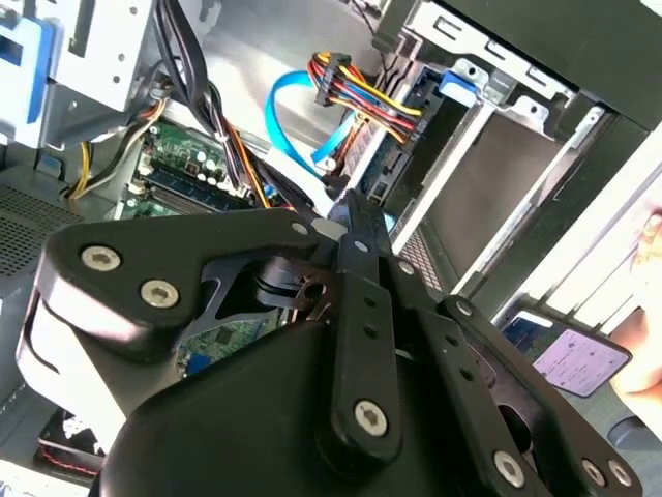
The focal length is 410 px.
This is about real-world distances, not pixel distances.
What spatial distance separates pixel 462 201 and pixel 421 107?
0.138 metres

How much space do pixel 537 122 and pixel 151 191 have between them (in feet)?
0.983

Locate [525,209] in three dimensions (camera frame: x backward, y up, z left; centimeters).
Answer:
(-20.4, 1.8, -9.8)

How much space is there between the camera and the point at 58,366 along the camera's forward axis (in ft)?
0.236

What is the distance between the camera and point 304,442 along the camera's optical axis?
6.3 cm

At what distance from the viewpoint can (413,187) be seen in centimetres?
21.5

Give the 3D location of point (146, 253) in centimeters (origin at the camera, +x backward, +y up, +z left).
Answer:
(-7.8, -0.1, 3.5)

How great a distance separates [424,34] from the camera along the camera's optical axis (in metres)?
0.168

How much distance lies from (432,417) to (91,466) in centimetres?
33.3

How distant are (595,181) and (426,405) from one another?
0.537 feet

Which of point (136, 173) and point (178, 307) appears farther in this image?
point (136, 173)

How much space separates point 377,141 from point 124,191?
263 mm

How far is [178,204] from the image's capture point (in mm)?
355

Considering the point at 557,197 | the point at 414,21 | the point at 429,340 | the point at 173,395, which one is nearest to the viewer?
the point at 173,395

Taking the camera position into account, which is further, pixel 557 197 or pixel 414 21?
pixel 557 197

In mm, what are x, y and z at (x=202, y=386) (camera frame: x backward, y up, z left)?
(-64, -22, 20)

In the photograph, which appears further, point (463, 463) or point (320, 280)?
point (320, 280)

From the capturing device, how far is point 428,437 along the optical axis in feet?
0.244

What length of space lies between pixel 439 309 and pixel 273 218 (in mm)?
53

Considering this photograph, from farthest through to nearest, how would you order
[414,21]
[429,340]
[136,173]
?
[136,173], [414,21], [429,340]

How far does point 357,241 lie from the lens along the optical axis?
123mm

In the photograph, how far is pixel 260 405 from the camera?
65 millimetres

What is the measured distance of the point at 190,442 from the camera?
0.055 metres
